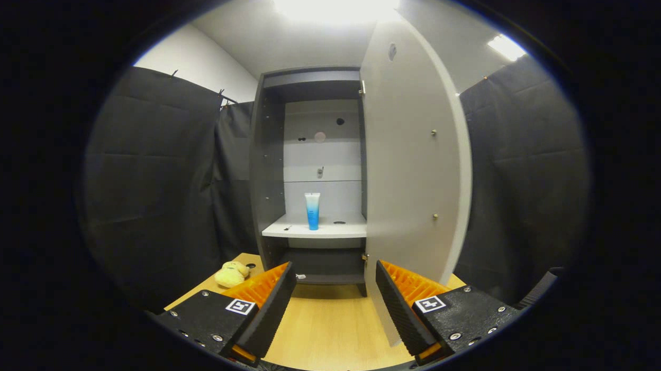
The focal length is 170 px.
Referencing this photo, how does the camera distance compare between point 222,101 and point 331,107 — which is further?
point 222,101

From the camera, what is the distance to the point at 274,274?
119mm

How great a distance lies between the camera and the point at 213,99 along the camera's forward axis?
1037mm

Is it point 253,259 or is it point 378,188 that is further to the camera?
point 253,259

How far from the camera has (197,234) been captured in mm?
812

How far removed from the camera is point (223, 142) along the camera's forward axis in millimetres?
1079

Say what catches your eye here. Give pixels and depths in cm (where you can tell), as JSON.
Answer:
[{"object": "wooden table", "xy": [328, 322]}, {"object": "tall grey cabinet", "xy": [270, 168], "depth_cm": 60.1}, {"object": "yellow plush toy", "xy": [231, 274], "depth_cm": 51.6}]

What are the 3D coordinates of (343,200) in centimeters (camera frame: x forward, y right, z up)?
(75.2, 5.5, -7.3)

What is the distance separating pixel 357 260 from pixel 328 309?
249mm

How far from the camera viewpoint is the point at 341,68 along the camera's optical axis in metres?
0.471

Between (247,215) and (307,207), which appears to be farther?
(247,215)

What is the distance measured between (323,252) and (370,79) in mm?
736

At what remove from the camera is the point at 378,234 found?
0.362 meters

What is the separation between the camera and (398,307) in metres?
0.071

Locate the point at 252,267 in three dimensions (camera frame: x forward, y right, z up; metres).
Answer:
(0.759, -0.424, -0.492)

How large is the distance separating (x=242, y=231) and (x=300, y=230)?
2.383 feet

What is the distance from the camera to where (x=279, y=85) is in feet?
1.617

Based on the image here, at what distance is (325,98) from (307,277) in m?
0.833
